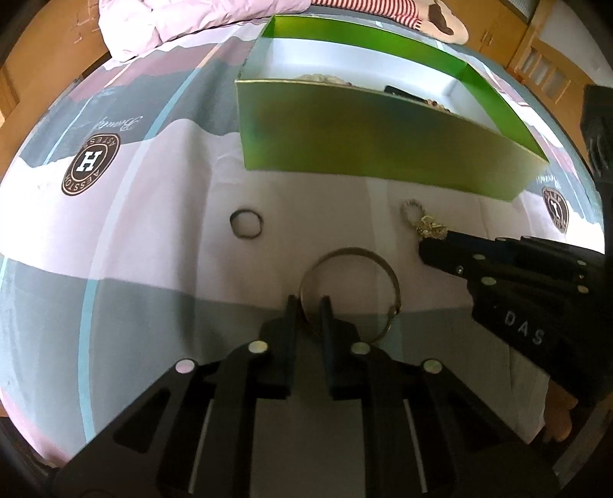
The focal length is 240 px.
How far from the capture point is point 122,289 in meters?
0.107

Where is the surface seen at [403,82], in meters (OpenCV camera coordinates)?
(0.137, -0.225, 0.252)

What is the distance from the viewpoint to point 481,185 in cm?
16.6

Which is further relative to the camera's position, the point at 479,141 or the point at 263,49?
the point at 263,49

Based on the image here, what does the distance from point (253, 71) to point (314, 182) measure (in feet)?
0.305

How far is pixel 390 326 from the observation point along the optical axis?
12.5cm

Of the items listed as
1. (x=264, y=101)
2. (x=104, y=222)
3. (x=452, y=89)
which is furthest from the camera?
(x=452, y=89)

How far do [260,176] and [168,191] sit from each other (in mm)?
65

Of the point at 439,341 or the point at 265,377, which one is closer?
the point at 265,377

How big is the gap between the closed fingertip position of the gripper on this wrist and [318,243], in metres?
0.037

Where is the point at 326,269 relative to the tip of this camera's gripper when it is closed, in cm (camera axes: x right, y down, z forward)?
(1.2, -2.0, 0.5)

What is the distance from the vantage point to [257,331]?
4.57 inches

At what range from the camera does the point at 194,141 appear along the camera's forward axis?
15.5cm

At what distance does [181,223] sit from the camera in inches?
5.05

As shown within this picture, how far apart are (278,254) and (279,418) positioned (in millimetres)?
93

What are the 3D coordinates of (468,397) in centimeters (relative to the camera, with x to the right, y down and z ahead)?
(4.9, 4.7, 4.7)

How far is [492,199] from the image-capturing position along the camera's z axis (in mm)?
181

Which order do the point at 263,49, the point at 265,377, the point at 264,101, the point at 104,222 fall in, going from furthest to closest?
the point at 263,49
the point at 104,222
the point at 264,101
the point at 265,377

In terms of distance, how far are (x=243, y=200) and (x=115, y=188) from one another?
0.116 metres

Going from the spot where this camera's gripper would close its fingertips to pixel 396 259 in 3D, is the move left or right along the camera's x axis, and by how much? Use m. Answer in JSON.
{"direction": "right", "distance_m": 0.058}

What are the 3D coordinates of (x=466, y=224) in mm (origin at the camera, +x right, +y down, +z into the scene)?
(134, -15, 162)

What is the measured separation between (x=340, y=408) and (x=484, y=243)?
0.128 meters

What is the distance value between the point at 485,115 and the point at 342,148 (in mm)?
237

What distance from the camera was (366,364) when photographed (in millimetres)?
69

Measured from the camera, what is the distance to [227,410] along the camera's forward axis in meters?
0.047

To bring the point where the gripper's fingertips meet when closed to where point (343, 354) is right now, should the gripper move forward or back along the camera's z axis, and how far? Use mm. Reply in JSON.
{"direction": "back", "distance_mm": 53}

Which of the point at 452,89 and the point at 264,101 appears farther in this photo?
the point at 452,89
